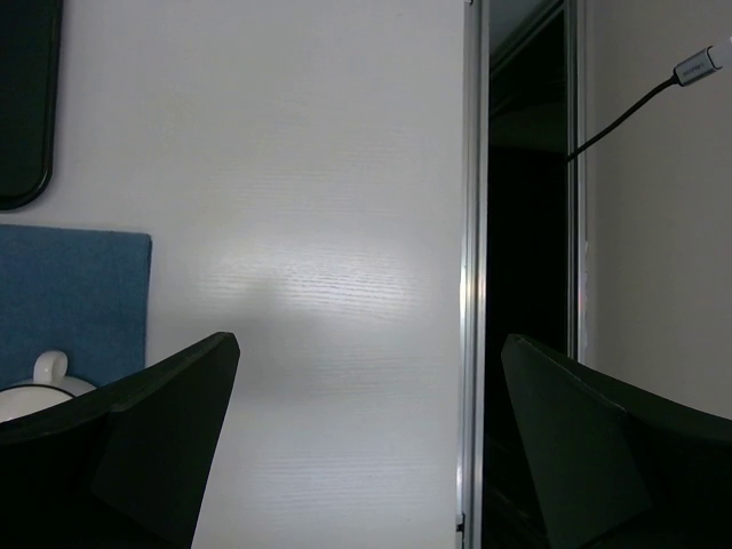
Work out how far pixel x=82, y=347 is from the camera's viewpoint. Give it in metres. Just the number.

0.395

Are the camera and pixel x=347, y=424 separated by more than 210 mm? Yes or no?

Yes.

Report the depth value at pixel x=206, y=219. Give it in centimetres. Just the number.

42.4

